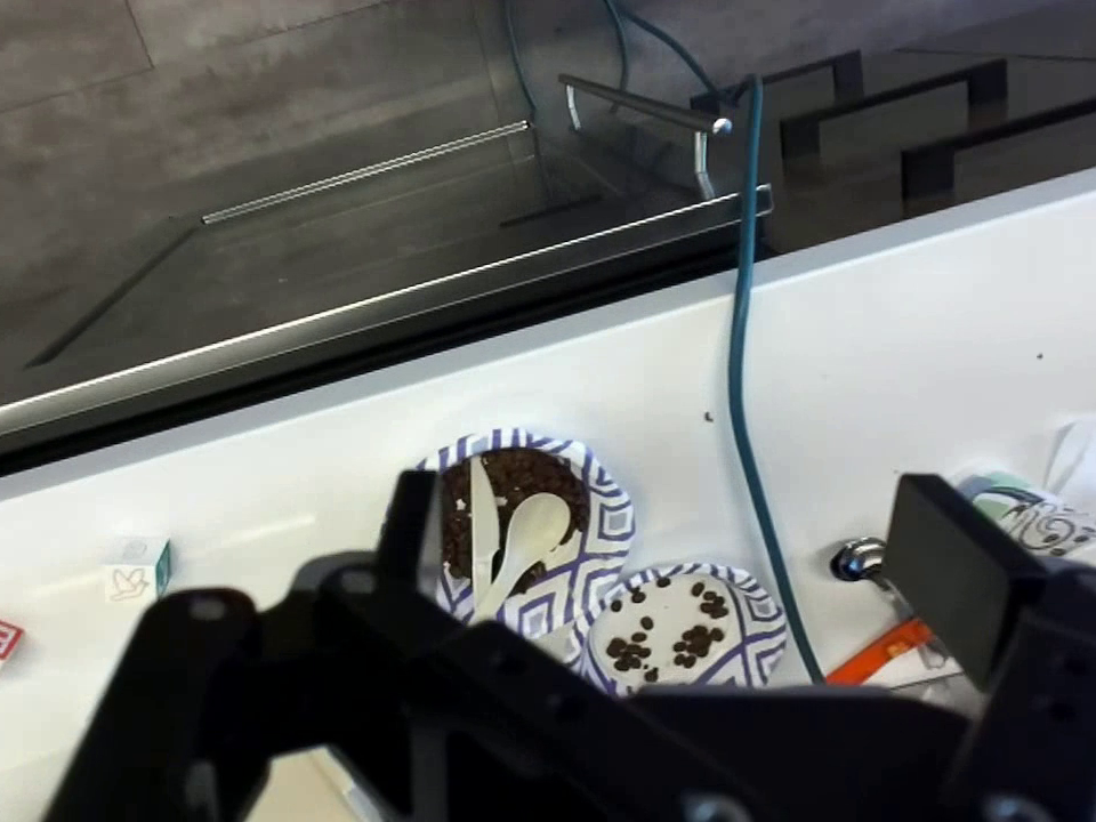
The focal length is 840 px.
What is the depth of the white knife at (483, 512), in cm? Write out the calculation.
Physical span ≈ 7.9 cm
Edges: (482, 466), (486, 590)
Apparent span = √((486 − 482)² + (590 − 466)²) = 124 px
Distance = focal length × physical span ÷ apparent span = 840 × 7.9 ÷ 124 = 53.5 cm
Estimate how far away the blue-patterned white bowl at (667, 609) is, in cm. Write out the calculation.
Physical span ≈ 14.2 cm
Edges: (579, 634), (784, 620)
Apparent span = √((784 − 579)² + (634 − 620)²) = 205 px
Distance = focal length × physical span ÷ apparent span = 840 × 14.2 ÷ 205 = 58.2 cm
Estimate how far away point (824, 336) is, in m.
0.506
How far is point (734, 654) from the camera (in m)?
0.590
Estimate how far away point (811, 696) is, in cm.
9.5
